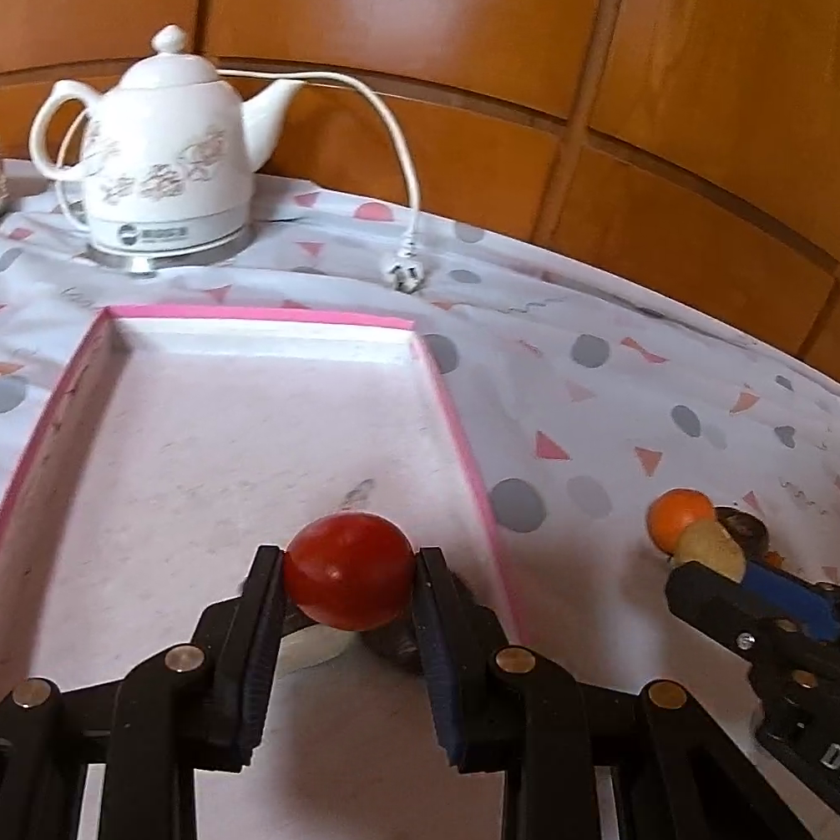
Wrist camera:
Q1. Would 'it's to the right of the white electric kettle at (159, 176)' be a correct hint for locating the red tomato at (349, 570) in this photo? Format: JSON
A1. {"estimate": "yes"}

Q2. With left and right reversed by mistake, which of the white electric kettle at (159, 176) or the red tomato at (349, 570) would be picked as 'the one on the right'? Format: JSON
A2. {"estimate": "the white electric kettle"}

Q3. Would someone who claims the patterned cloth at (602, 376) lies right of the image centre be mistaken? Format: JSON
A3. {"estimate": "no"}

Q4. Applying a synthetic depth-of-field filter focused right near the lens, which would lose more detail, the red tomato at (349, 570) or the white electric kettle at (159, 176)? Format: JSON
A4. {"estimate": "the white electric kettle"}

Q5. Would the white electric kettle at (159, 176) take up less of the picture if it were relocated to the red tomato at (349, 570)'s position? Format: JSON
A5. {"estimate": "no"}

